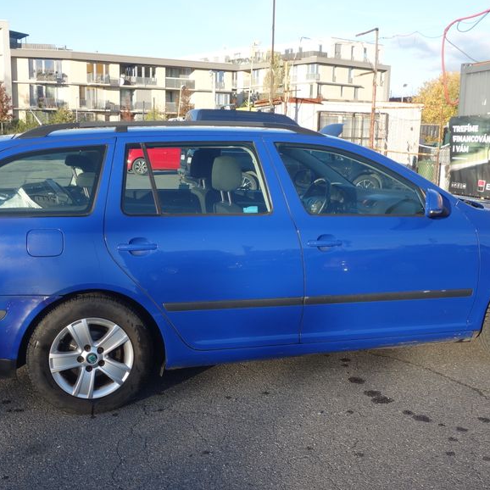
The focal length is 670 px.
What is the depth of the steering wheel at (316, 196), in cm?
475.6
